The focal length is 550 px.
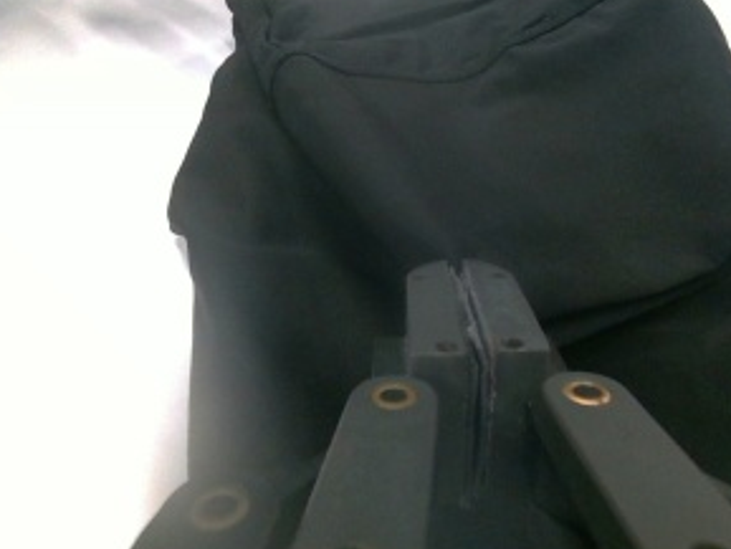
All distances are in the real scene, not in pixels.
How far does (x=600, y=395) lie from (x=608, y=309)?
0.313 ft

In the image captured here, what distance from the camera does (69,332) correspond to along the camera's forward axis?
0.18 metres

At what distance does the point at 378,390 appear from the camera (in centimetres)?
7.5

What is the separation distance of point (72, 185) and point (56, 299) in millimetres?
54

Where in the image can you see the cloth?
(504,132)

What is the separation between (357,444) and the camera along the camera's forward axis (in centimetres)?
6.5

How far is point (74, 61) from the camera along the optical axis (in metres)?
0.27

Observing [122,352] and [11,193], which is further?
[11,193]

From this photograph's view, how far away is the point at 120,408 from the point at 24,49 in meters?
0.21

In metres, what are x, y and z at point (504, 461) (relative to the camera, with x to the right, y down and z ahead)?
(0.022, 0.029, 0.083)

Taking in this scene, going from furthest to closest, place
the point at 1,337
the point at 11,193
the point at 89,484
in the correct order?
the point at 11,193
the point at 1,337
the point at 89,484

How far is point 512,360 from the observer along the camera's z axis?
82 millimetres

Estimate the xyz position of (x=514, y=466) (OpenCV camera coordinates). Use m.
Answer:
(0.023, 0.030, 0.083)

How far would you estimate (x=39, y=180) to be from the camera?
225 mm

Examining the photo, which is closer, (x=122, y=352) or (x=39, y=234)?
(x=122, y=352)

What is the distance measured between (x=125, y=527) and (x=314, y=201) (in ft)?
0.37

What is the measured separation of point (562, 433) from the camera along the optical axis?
0.07 metres

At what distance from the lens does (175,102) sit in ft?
0.79
